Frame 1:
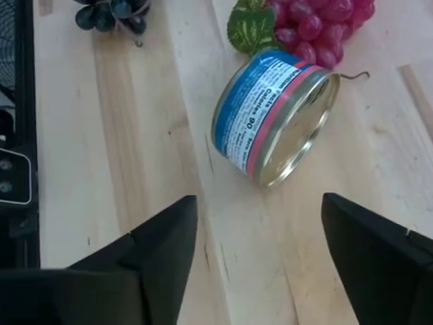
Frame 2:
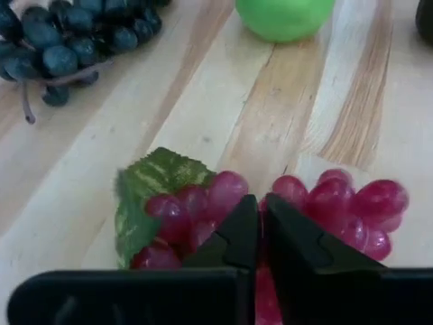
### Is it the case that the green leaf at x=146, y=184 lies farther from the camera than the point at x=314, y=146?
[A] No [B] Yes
[A]

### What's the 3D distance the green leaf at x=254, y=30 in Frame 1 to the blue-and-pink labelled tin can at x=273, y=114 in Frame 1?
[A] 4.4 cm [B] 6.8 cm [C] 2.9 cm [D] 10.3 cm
[D]

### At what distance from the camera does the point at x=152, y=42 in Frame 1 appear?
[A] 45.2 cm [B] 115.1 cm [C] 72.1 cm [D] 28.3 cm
[D]

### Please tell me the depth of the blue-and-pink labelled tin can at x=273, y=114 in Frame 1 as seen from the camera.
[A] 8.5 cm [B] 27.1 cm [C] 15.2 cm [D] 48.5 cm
[C]

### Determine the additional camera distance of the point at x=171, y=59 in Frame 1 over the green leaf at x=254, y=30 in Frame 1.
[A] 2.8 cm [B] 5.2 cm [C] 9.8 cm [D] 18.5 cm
[B]

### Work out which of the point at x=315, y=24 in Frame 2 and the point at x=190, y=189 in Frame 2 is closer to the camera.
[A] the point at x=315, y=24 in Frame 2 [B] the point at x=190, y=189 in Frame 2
[B]

